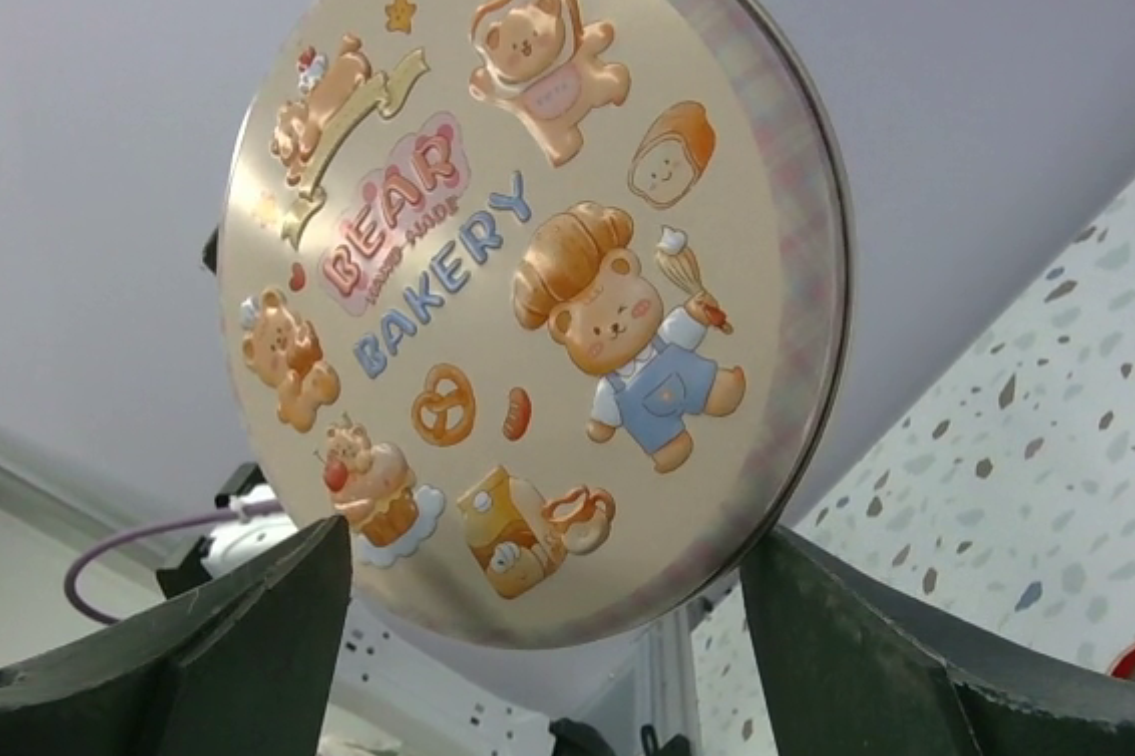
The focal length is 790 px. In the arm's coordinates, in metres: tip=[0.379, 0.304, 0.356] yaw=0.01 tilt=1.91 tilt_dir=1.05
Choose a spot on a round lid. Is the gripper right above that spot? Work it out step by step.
Round lid: pixel (532, 239)
Spot straight below the gripper: (543, 536)
Offset right in the picture ≈ 0.043 m
Offset up in the picture ≈ -0.009 m (measured in the arm's xy plane; from this camera angle, the point appears above the landing spot)
Picture right, in the arm's axes = (cos(yaw), sin(yaw)) = (cos(0.01), sin(0.01)) = (1.000, 0.010)
Picture up, in the arm's axes = (-sin(yaw), cos(yaw)) = (-0.010, 1.000)
Move = offset right * picture right + offset up * picture up = 0.043 * (1.000, 0.010) + (-0.009) * (-0.010, 1.000) = (0.043, -0.009) m
Target = tip + move = (0.379, 0.304) + (0.043, -0.009) = (0.422, 0.295) m
Distance to move = sqrt(0.043^2 + (-0.009)^2) = 0.044 m
Lined up (within 0.02 m)? 0.044 >= 0.02, so no
